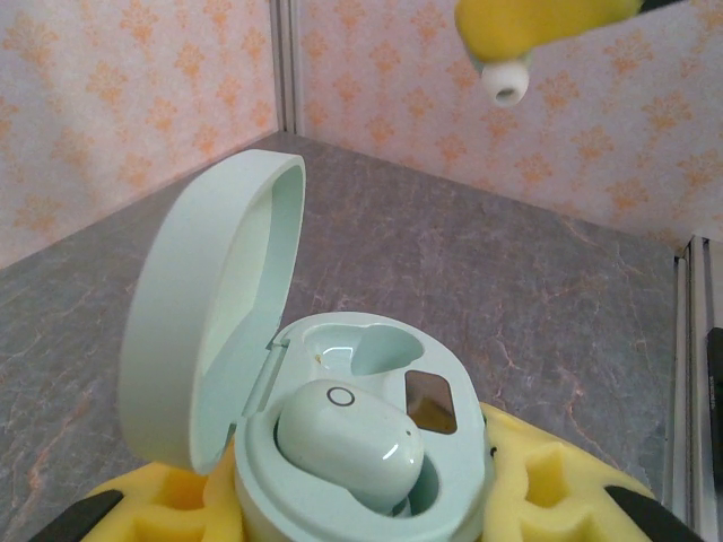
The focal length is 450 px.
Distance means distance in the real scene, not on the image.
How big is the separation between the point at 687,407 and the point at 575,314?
0.135m

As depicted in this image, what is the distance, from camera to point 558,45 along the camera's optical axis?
23.97 inches

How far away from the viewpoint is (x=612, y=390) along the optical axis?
1.397ft

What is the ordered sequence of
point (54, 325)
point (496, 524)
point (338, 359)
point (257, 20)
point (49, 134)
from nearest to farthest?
1. point (496, 524)
2. point (338, 359)
3. point (54, 325)
4. point (49, 134)
5. point (257, 20)

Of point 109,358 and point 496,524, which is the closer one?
point 496,524

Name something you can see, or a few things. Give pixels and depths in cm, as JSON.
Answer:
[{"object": "mint-green charging case", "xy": [271, 488], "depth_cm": 6.0}]

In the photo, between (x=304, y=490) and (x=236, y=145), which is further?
(x=236, y=145)

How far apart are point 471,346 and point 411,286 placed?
0.107 m

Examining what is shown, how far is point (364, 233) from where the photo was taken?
0.614 metres

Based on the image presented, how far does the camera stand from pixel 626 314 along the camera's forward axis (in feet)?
1.671

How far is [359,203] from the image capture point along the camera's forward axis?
0.674 m

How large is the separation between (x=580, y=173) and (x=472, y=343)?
385 mm

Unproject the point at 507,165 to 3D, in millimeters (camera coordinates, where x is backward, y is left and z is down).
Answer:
(-733, -251, -177)

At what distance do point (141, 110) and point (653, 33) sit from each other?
2.250 ft

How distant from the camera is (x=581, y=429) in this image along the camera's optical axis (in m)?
0.391

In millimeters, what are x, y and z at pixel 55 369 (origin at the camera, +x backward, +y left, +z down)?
(-417, 284, 93)

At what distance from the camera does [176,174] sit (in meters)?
0.721

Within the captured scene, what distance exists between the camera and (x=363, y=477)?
0.063 meters
